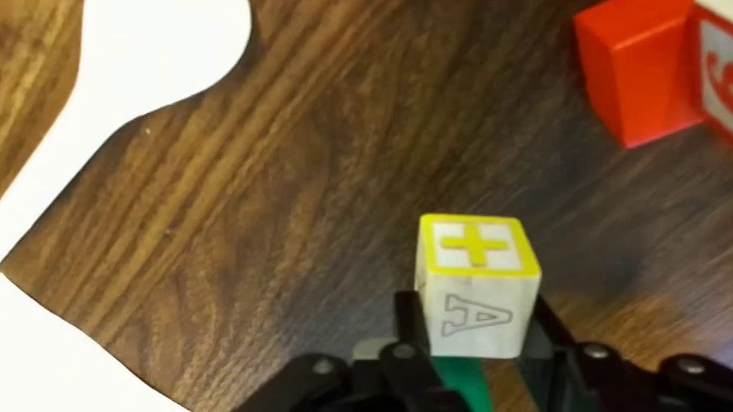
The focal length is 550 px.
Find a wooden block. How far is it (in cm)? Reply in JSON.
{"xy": [477, 264], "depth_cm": 14.5}
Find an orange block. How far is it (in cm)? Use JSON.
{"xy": [633, 34], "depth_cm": 12.6}
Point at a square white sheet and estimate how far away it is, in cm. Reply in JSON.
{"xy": [10, 393], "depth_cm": 24.4}
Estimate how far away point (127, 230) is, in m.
0.190
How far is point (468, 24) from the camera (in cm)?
14.9
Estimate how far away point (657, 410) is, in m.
0.098
